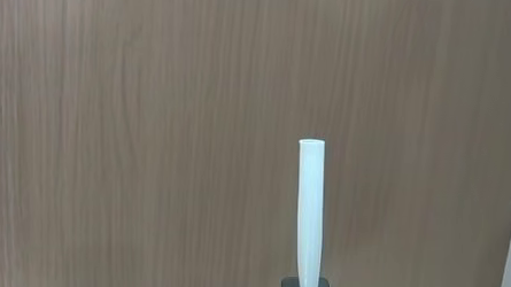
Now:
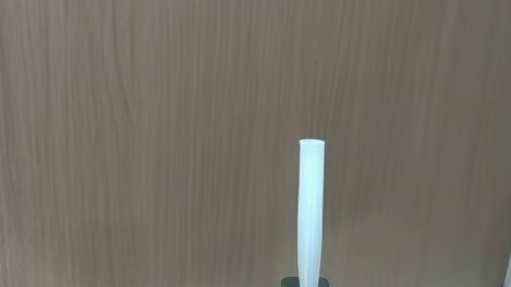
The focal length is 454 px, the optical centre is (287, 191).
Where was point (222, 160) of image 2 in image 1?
[220, 197]
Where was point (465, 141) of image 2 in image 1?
[456, 179]
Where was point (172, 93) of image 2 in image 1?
[175, 136]
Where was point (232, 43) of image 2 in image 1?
[233, 89]
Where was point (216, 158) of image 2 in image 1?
[214, 196]
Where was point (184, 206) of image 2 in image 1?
[182, 241]
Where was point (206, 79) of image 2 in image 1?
[207, 123]
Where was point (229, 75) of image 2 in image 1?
[229, 118]
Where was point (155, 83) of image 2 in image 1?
[159, 126]
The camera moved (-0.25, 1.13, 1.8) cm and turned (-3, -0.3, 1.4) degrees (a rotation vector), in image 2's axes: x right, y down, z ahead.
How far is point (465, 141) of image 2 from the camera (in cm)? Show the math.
In image 1: (456, 179)
Lens distortion: small
Without the rotation = (456, 179) rotated by (3, 0.3, -1.4) degrees = (459, 151)
Disparity in y = 151 - 141 = 10 px
Pixels from centre = 151 - 191 = -40 px
Depth = (focal length · move down - pixels from centre · move ahead) / disparity = (454 · 1.13 - (-40) · 1.8) / 10 = (513.02 - (-72)) / 10 = 585.02 / 10 = 58.5 cm
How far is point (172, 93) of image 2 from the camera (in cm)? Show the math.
In image 1: (175, 136)
Lens distortion: small
Without the rotation = (175, 136) rotated by (3, 0.3, -1.4) degrees = (175, 115)
Disparity in y = 115 - 93 = 22 px
Pixels from centre = 115 - 191 = -76 px
Depth = (focal length · move down - pixels from centre · move ahead) / disparity = (454 · 1.13 - (-76) · 1.8) / 22 = (513.02 - (-136.8)) / 22 = 649.82 / 22 = 29.5 cm
